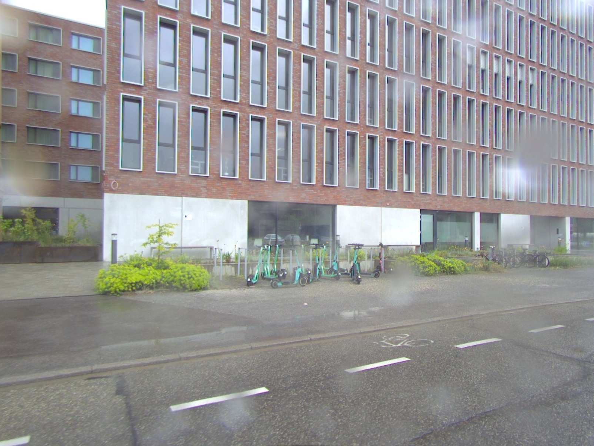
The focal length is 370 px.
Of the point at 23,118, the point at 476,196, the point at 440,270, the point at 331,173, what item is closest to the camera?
the point at 440,270

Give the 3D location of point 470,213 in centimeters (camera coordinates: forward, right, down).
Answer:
(2418, 1161, -62)

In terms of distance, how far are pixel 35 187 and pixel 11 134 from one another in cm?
472

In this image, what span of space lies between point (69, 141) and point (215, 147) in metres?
25.7

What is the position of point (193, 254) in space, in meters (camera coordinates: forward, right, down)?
(13.58, -3.83, 1.11)

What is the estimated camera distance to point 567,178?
95.3 ft

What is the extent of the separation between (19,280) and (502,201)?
2709cm

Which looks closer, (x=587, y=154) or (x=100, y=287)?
(x=100, y=287)

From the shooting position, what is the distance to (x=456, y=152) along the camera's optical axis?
2364 cm

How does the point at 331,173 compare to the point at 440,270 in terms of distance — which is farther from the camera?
the point at 331,173

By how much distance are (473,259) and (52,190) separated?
117 ft

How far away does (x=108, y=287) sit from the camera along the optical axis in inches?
352

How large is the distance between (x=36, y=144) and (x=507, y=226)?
131 feet

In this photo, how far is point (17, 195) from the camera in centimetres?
3298

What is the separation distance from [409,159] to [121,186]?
15642 millimetres

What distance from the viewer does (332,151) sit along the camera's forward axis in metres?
19.5

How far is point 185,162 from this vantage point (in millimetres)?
15885

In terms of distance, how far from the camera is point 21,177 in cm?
3310

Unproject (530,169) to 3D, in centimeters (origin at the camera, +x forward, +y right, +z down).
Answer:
(2725, 1765, -386)

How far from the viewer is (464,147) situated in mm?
23803

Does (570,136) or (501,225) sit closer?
(501,225)

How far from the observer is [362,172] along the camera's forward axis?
65.7ft

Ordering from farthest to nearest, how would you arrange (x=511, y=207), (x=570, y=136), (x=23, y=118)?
1. (x=23, y=118)
2. (x=570, y=136)
3. (x=511, y=207)
